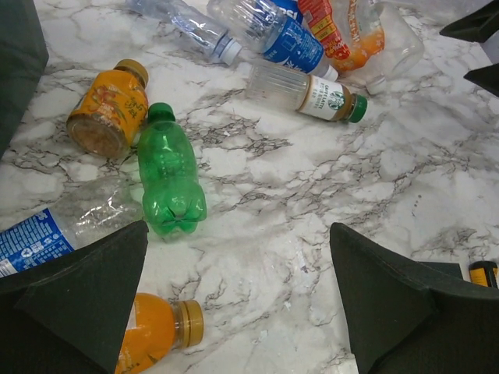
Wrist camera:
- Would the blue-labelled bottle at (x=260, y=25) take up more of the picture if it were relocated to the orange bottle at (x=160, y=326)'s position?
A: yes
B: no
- A
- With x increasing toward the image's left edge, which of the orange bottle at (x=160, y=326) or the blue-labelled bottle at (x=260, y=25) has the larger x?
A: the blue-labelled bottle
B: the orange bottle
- B
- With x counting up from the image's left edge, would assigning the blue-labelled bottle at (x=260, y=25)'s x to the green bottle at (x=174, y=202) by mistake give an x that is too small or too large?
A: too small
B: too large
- B
